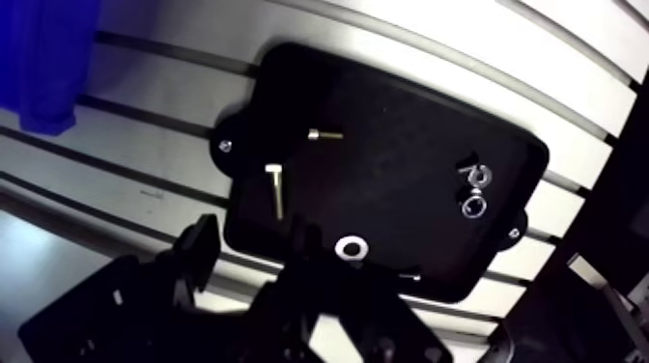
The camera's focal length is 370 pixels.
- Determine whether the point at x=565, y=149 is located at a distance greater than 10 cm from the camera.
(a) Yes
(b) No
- (a)
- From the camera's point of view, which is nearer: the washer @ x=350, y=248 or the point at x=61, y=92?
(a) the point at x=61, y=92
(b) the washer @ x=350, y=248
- (a)
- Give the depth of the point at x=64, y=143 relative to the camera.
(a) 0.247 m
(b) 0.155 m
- (a)
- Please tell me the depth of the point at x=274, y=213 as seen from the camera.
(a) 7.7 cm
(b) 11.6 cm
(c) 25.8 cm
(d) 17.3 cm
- (c)
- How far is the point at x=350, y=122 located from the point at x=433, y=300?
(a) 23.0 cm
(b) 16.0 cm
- (b)
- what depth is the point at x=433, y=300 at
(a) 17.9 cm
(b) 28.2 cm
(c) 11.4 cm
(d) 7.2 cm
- (b)
